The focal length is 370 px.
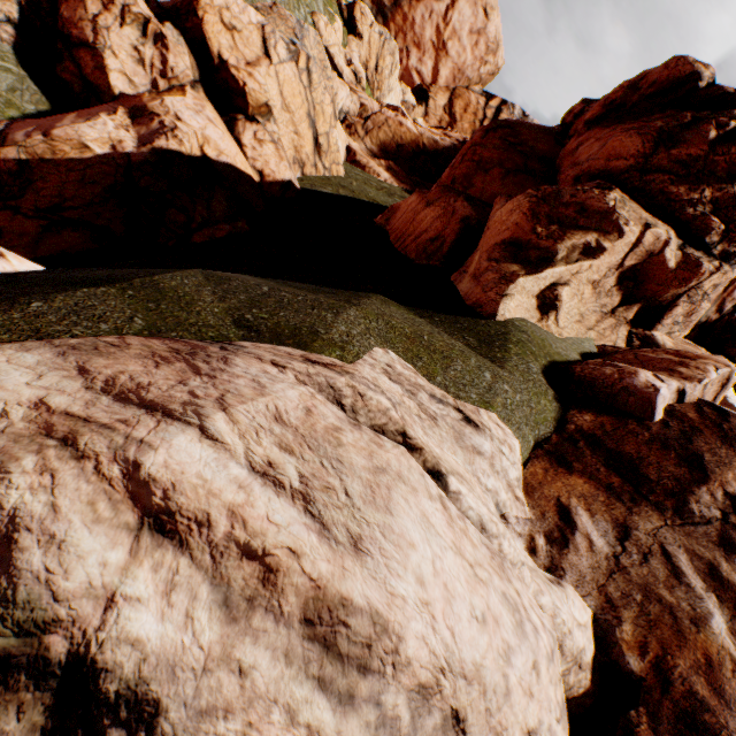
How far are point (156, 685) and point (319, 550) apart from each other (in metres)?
0.63

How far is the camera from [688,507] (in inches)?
167

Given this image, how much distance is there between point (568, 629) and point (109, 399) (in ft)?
12.0

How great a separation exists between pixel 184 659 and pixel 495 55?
7328cm

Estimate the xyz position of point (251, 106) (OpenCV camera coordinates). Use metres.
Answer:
(-5.88, -13.17, 18.53)

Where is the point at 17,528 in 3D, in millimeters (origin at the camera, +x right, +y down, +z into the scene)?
(-1226, 562, 1288)

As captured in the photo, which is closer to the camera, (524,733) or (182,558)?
(182,558)

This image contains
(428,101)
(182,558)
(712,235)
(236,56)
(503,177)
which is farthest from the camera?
(428,101)

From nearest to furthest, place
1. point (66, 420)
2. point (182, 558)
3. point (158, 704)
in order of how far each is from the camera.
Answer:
point (158, 704) → point (182, 558) → point (66, 420)

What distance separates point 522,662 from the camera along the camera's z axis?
1644mm

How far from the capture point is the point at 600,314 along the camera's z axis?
8.62 meters

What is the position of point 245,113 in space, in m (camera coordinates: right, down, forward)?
(-6.22, -12.94, 18.69)

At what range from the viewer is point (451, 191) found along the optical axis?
12.5 metres

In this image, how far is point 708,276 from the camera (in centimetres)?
819

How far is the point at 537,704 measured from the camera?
1613 millimetres

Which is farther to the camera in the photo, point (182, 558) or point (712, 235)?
point (712, 235)

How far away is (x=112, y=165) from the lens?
12.4 meters

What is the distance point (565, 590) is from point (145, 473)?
137 inches

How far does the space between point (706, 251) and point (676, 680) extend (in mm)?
8949

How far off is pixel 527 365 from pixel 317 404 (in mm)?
3975

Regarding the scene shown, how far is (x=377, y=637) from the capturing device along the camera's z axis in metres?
1.36

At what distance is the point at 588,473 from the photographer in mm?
4465

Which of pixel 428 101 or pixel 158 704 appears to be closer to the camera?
pixel 158 704
